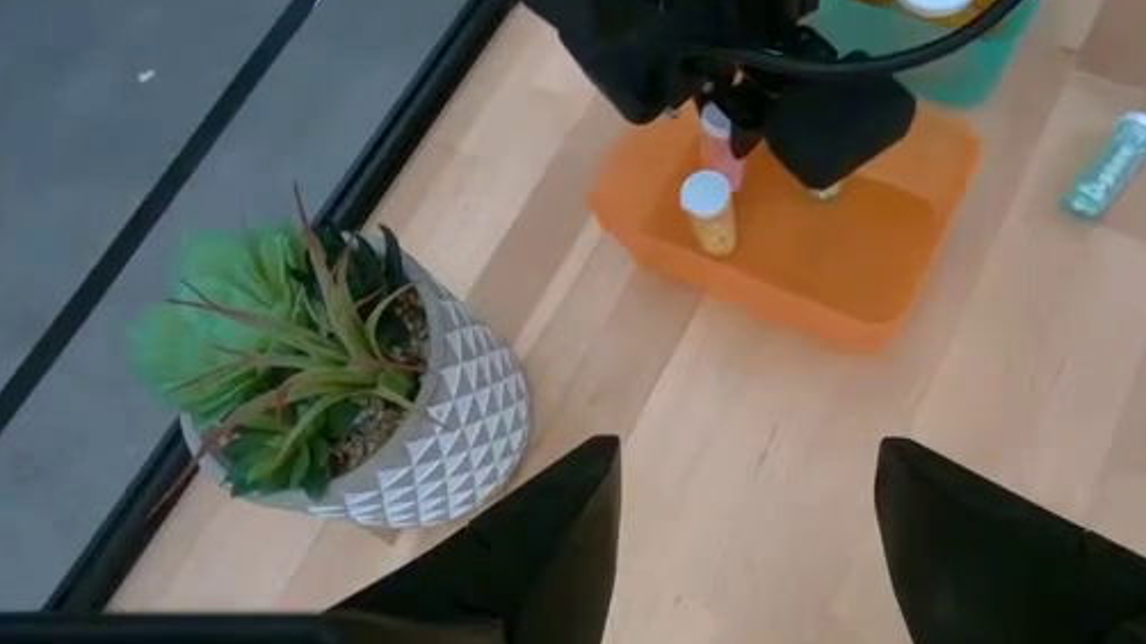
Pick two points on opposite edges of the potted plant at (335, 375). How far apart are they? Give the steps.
Physical span ≈ 12.2 cm
Edges: (229, 485), (429, 278)
Span in the image = √((429 − 229)² + (485 − 278)²) = 288 px
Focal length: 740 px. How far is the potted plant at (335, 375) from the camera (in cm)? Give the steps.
Distance = focal length × physical span / span in the image = 740 × 12.2 / 288 = 31.3 cm
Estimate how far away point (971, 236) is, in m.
0.44
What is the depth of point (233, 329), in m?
0.31
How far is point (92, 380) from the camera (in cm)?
153.2
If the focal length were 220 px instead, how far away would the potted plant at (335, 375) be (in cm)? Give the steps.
Distance = focal length × physical span / span in the image = 220 × 12.2 / 288 = 9.3 cm
